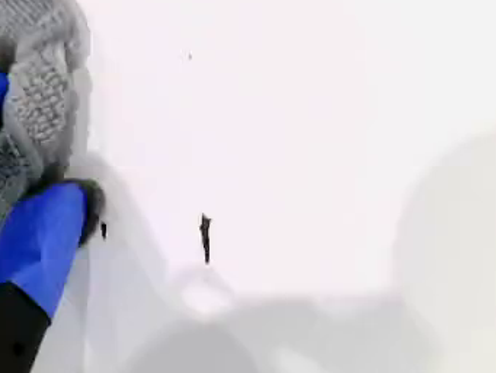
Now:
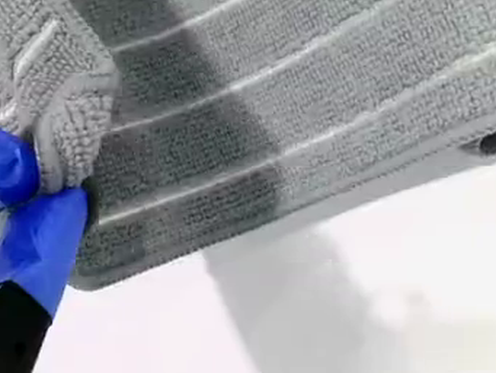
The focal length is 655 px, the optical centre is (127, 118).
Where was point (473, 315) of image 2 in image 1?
out of view
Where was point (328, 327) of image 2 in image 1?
out of view
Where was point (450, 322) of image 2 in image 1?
out of view
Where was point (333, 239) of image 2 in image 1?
out of view
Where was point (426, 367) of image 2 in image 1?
out of view
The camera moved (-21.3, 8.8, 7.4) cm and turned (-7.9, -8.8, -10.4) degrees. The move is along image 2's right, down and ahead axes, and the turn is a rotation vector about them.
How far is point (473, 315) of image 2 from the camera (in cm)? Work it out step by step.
Match in image 1: out of view, so can't triangulate
Depth: about 18.6 cm
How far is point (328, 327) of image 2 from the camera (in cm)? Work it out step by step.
Match in image 1: out of view, so can't triangulate
Depth: about 21.3 cm
